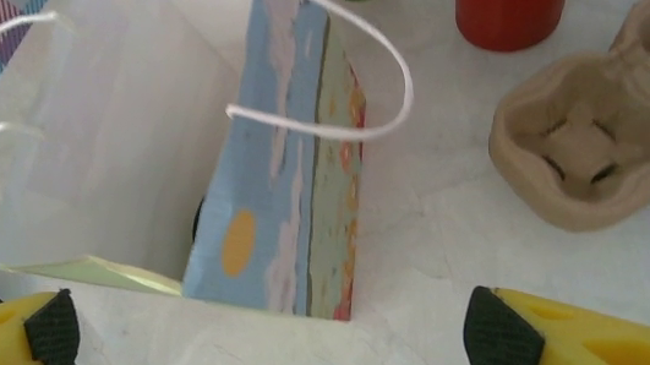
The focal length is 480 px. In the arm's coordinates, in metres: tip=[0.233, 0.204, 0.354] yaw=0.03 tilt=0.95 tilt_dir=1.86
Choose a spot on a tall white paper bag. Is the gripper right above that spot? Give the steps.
Tall white paper bag: pixel (122, 108)
Spot straight below the gripper: (410, 350)
Gap right in the image ≈ -0.152 m
Gap up in the image ≈ 0.145 m
Image right, in the arm's axes = (cos(yaw), sin(yaw)) = (cos(0.03), sin(0.03)) = (1.000, 0.030)
Image up, in the arm's axes = (-sin(yaw), cos(yaw)) = (-0.030, 1.000)
Move = gap right × image right + gap up × image up = -0.152 × (1.000, 0.030) + 0.145 × (-0.030, 1.000) = (-0.156, 0.140) m
New position = tip + move = (0.233, 0.204) + (-0.156, 0.140) = (0.077, 0.344) m
Length of the move = √((-0.156)² + 0.140²) = 0.210 m
Lined up (within 0.02 m)? 0.210 ≥ 0.02, so no
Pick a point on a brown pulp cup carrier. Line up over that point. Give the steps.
Brown pulp cup carrier: pixel (573, 138)
Spot straight below the gripper: (410, 350)
Gap right in the image ≈ 0.140 m
Gap up in the image ≈ 0.141 m
Image right, in the arm's axes = (cos(yaw), sin(yaw)) = (cos(0.03), sin(0.03)) = (1.000, 0.030)
Image up, in the arm's axes = (-sin(yaw), cos(yaw)) = (-0.030, 1.000)
Move = gap right × image right + gap up × image up = 0.140 × (1.000, 0.030) + 0.141 × (-0.030, 1.000) = (0.136, 0.145) m
New position = tip + move = (0.233, 0.204) + (0.136, 0.145) = (0.369, 0.349) m
Length of the move = √(0.136² + 0.145²) = 0.199 m
Lined up before the move (within 0.02 m)? 0.199 ≥ 0.02, so no
